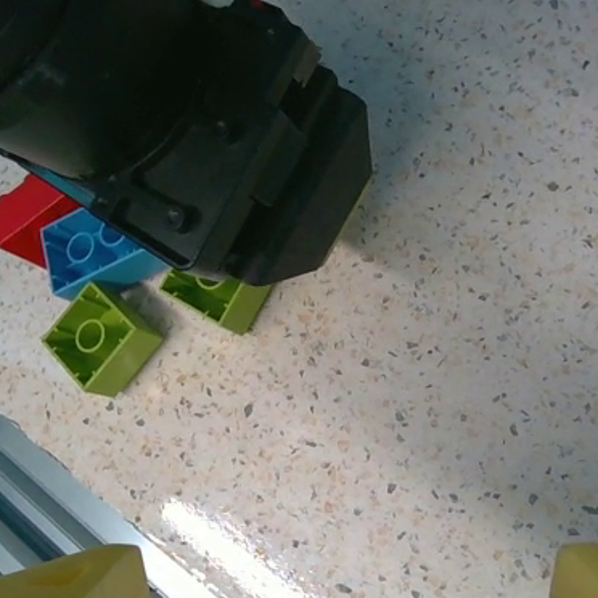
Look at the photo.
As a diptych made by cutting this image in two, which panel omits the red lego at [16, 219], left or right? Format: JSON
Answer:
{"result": "right"}
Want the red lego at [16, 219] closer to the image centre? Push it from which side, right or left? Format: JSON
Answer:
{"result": "left"}
